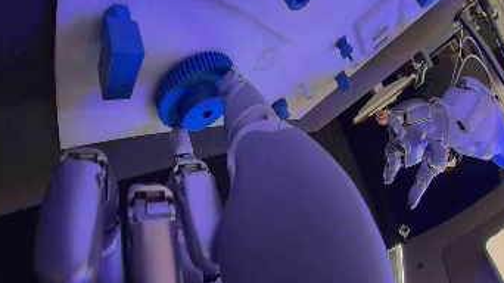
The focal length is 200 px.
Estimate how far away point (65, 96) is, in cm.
8.3
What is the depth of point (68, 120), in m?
0.098
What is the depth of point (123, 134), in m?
0.144
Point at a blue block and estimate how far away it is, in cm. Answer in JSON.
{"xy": [120, 52], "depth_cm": 5.6}
